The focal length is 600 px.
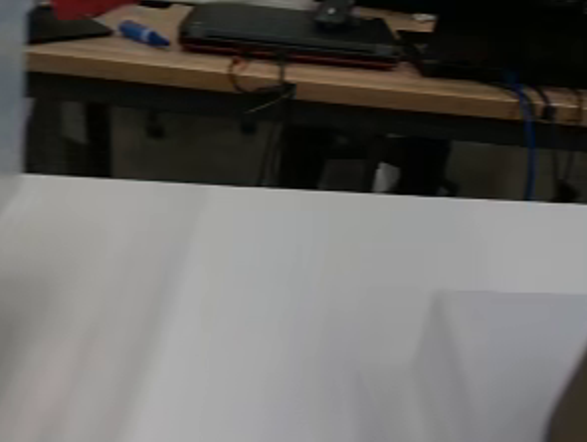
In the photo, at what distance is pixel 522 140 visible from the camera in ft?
3.361

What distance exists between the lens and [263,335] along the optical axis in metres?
0.329

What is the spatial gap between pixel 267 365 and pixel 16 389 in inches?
4.65

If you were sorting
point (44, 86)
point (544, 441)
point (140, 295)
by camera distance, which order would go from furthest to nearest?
point (44, 86) > point (140, 295) > point (544, 441)

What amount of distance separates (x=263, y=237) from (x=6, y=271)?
156 millimetres

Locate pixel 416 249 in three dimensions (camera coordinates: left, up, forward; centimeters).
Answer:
(-8.4, -2.0, 41.2)

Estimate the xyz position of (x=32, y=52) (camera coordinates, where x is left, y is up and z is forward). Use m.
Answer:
(0.422, 0.273, 0.994)

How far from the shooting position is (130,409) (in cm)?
28.0

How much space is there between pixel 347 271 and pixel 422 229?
8.2cm

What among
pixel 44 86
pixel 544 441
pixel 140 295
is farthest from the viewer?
pixel 44 86

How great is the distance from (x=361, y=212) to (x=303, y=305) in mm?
119

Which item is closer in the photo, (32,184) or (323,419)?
(323,419)

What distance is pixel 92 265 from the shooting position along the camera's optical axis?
364 millimetres

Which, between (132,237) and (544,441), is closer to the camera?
(544,441)

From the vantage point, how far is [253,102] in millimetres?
1036

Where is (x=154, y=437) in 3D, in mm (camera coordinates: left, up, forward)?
(61, -96, 269)

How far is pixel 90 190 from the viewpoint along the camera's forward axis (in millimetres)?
435

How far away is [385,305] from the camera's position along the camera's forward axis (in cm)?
36.0

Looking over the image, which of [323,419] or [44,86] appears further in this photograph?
[44,86]

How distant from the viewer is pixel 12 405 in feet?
0.903

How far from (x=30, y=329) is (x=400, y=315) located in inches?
7.96

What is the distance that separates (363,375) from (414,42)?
968mm

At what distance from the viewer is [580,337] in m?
0.273
